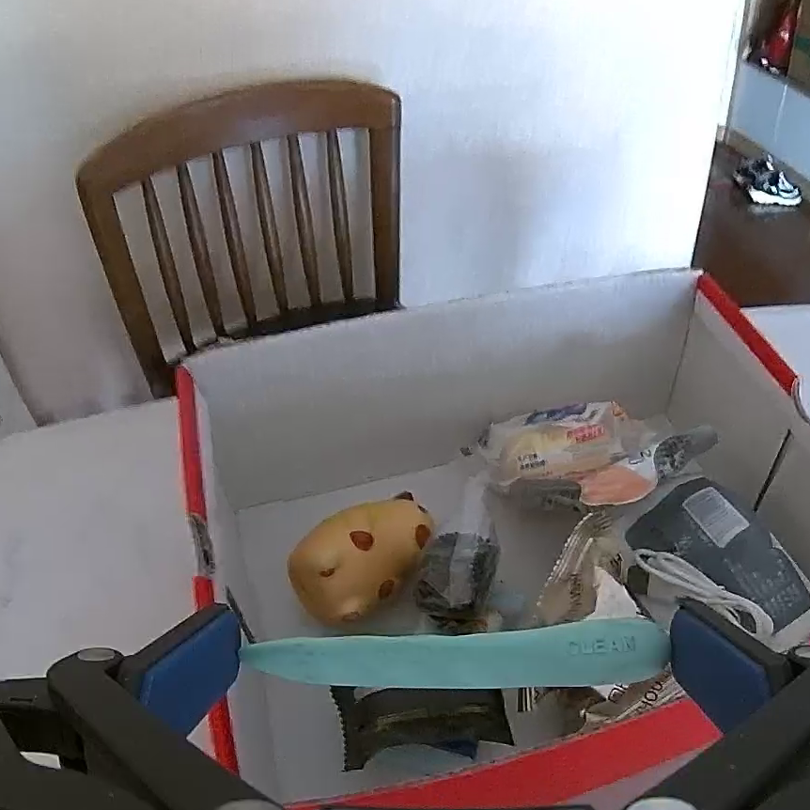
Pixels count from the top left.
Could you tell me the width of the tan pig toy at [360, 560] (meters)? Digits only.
0.047
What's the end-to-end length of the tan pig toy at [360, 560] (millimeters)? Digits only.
74
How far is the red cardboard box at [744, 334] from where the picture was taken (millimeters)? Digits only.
334
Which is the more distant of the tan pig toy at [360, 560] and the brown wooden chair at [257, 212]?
brown wooden chair
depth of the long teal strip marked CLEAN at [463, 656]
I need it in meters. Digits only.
0.140
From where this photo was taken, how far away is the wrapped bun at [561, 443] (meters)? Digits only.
0.337
